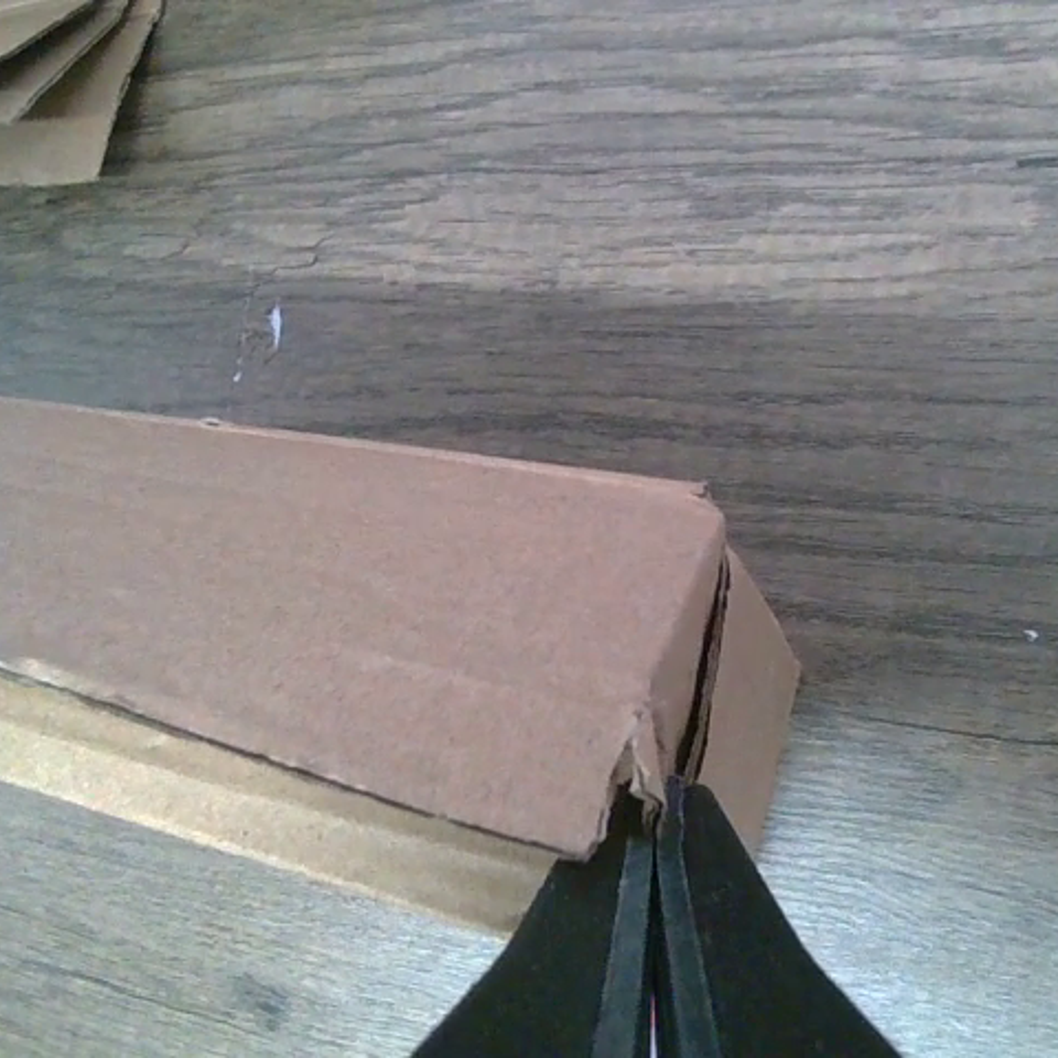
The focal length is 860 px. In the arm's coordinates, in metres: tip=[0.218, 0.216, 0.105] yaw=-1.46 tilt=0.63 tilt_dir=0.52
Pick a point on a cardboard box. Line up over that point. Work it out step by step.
Cardboard box: pixel (316, 638)
Where the gripper would land: (765, 748)
Error right in the picture ~ -0.033 m
Error up in the picture ~ 0.022 m
Picture right, in the arm's axes = (cos(yaw), sin(yaw)) = (cos(-1.46), sin(-1.46)) = (0.111, -0.994)
Picture up, in the arm's axes = (-sin(yaw), cos(yaw)) = (0.994, 0.111)
Move = error right * picture right + error up * picture up = -0.033 * (0.111, -0.994) + 0.022 * (0.994, 0.111) = (0.018, 0.035) m
New position = tip + move = (0.218, 0.216) + (0.018, 0.035) = (0.236, 0.251) m
Distance to move = sqrt(0.018**2 + 0.035**2) = 0.039 m
Already lined up (within 0.02 m)? 0.039 >= 0.02, so no
